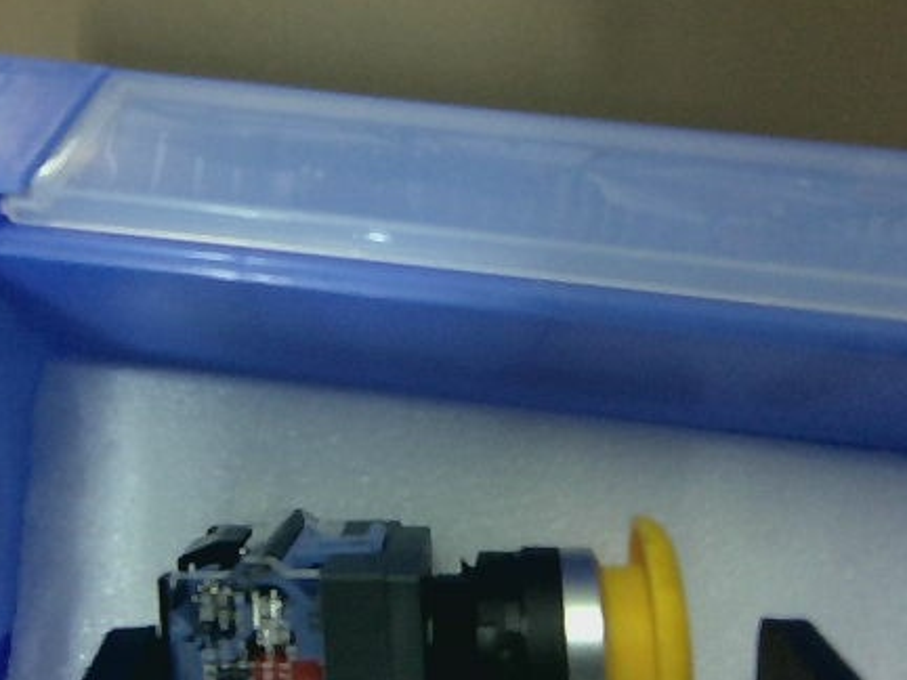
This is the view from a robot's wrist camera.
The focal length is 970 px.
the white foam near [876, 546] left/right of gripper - right
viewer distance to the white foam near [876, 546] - 0.173 meters
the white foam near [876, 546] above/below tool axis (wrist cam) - up 0.012 meters
